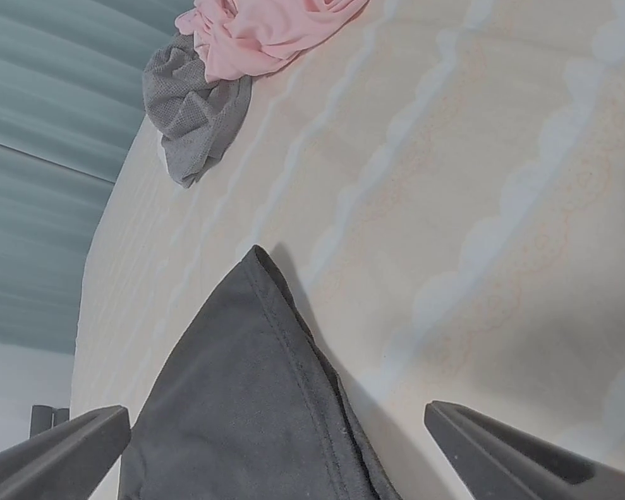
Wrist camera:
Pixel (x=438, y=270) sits 0.138 meters from the camera.
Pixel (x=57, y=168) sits 1.287 meters from the camera.
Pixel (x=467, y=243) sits 0.132 meters from the camera.
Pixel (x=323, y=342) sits 0.175 meters from the camera.
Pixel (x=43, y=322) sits 1.827 meters from the camera.
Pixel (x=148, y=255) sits 0.468 meters from the camera.
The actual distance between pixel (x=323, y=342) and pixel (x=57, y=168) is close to 1.729 meters.
